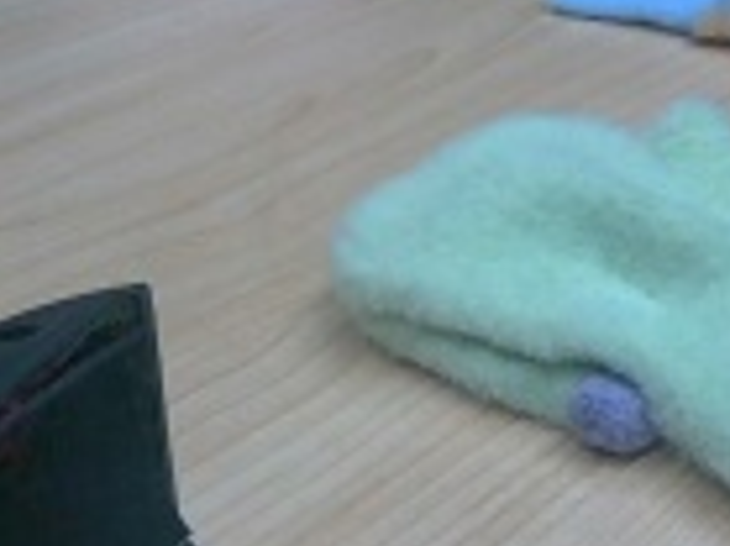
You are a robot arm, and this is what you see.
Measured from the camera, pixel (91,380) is 3.5 in away.
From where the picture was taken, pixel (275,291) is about 9.9 in away.
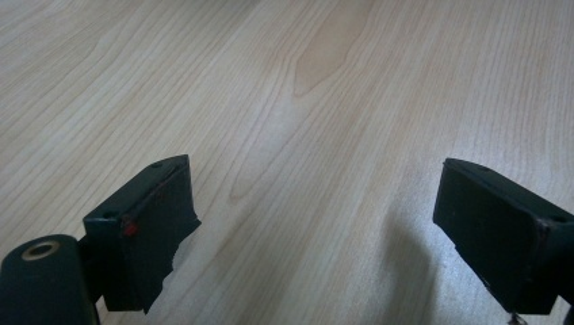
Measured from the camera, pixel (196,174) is 5.1 in away.
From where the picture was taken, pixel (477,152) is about 4.9 in away.
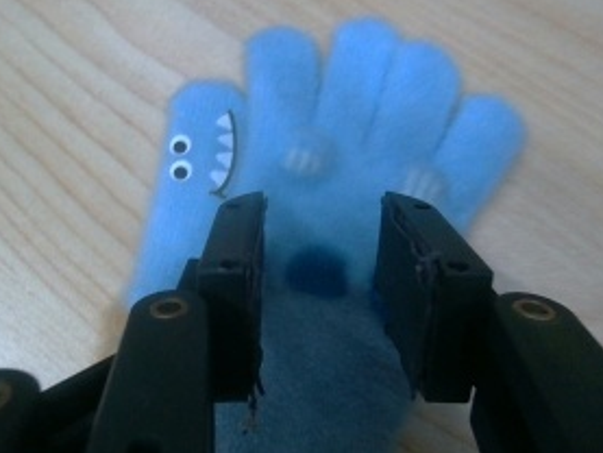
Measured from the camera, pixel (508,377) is 2.5 in away.
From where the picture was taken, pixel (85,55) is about 5.1 in away.
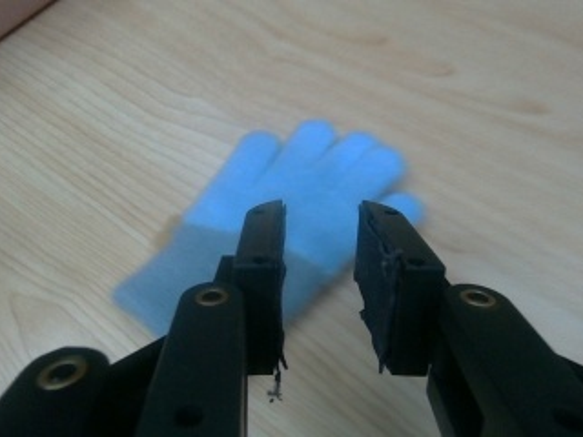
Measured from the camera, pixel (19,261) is 6.9 in away.
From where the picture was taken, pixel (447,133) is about 7.8 in away.
